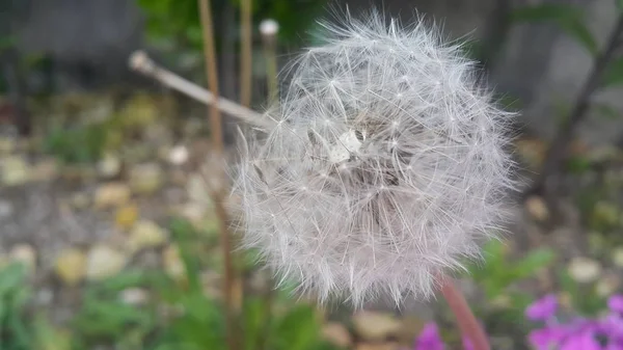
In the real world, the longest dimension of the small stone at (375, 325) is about 2.2 cm.
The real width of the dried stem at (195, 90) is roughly 0.4 cm.
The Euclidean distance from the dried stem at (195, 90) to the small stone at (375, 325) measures 18.7 cm.
